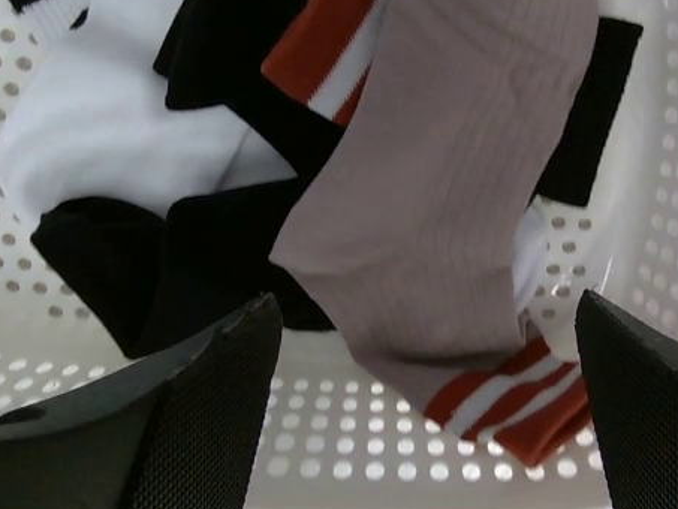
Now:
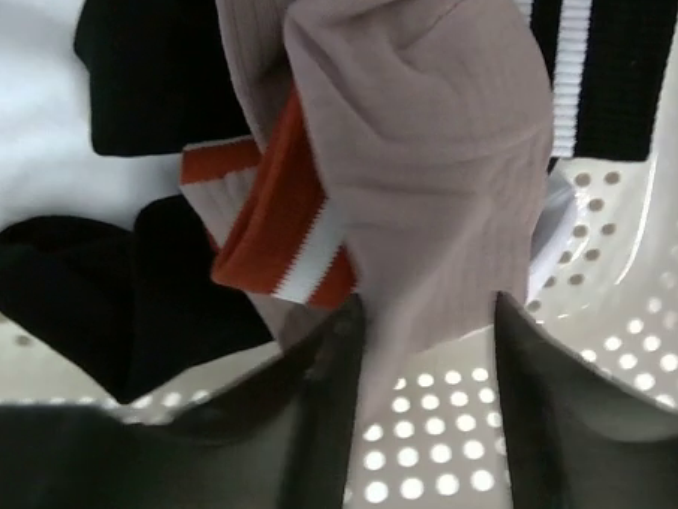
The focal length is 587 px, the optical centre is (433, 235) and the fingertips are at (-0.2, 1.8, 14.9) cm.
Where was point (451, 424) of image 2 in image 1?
[419, 425]
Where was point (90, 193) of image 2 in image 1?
[138, 184]
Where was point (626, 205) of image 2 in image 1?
[595, 252]
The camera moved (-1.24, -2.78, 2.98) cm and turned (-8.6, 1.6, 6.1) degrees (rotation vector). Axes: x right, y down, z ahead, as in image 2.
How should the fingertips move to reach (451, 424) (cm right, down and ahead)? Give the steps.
Same point in image 1: (419, 425)
Lens distortion: small
Corrected for the turn = (419, 425) rotated by (8.6, -1.6, -6.1) degrees = (418, 333)
Shift in y = 333 - 424 = -91 px
Pixels from centre = 333 - 235 = 98 px
Depth = (focal length × move down - pixels from centre × move ahead) / shift = (587 × (-2.78) - 98 × 2.98) / (-91) = (-1631.86 - 292.04) / (-91) = -1923.9 / (-91) = 21.1 cm
Right of the camera = (x - centre x) × depth / focal length = (451 - 433) × 21.1 / 587 = 0.6 cm
Down from the camera = (y - centre y) × depth / focal length = (424 - 235) × 21.1 / 587 = 6.8 cm
Offset = (right, down, depth) - fingertips = (0.6, 6.8, 21.1) - (-0.2, 1.8, 14.9) = (0.8, 5.0, 6.2) cm
Is that point where the fingertips would close? no
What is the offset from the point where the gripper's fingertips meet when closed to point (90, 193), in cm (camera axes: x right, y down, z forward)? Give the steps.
Same point in image 1: (138, 184)
Lens distortion: small
Corrected for the turn = (138, 184) rotated by (8.6, -1.6, -6.1) degrees = (102, 126)
Shift in y = 126 - 193 = -67 px
Pixels from centre = 126 - 235 = -109 px
Depth = (focal length × move down - pixels from centre × move ahead) / shift = (587 × (-2.78) - (-109) × 2.98) / (-67) = (-1631.86 - (-324.82)) / (-67) = -1307.04 / (-67) = 19.5 cm
Right of the camera ≈ -11.6 cm
Down from the camera ≈ -1.4 cm
Offset = (right, down, depth) - fingertips = (-11.6, -1.4, 19.5) - (-0.2, 1.8, 14.9) = (-11.4, -3.2, 4.6) cm
Is that point where the fingertips would close? no
